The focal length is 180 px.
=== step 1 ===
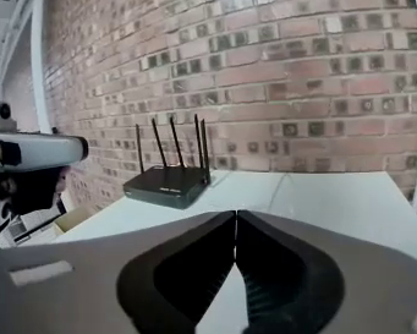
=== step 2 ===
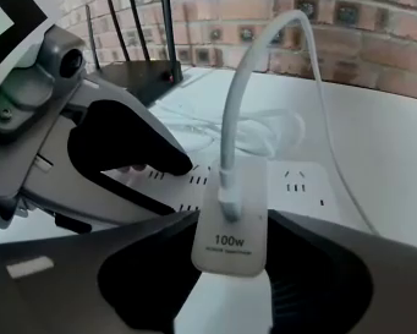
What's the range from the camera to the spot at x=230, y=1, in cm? Relative to the camera, the spot at x=230, y=1 sits at a depth of 29 centimetres.
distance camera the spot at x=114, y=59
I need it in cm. Looking through the camera, the spot at x=114, y=59 is about 61 centimetres away.
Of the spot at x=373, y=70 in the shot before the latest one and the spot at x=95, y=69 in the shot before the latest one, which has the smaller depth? In the comparison between the spot at x=373, y=70 in the shot before the latest one and the spot at x=95, y=69 in the shot before the latest one, the closer to the camera is the spot at x=373, y=70 in the shot before the latest one.
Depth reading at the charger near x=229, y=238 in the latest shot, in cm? The range from the camera to the charger near x=229, y=238 in the latest shot is 8 centimetres.
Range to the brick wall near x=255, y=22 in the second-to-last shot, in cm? The brick wall near x=255, y=22 in the second-to-last shot sits 43 centimetres from the camera.
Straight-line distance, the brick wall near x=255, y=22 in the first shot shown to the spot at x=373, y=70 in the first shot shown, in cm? The distance of the brick wall near x=255, y=22 in the first shot shown from the spot at x=373, y=70 in the first shot shown is about 38 centimetres.
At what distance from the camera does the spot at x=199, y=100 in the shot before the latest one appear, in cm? Relative to the camera, the spot at x=199, y=100 in the shot before the latest one sits at a depth of 63 centimetres.
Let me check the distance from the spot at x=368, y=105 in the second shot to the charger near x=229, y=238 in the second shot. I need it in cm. From the spot at x=368, y=105 in the second shot to the charger near x=229, y=238 in the second shot it is 34 centimetres.
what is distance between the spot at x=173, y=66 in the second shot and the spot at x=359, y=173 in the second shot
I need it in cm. From the spot at x=173, y=66 in the second shot to the spot at x=359, y=173 in the second shot it is 37 centimetres.
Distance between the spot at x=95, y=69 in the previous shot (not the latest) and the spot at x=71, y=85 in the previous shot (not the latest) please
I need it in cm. A string stretched from the spot at x=95, y=69 in the previous shot (not the latest) to the spot at x=71, y=85 in the previous shot (not the latest) would measure 39 centimetres.
